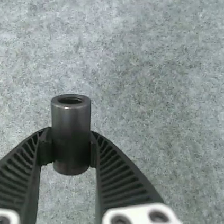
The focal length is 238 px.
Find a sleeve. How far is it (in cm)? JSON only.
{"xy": [70, 123], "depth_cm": 11.6}
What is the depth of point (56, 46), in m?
0.241
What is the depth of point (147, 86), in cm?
22.0
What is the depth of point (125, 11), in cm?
23.8
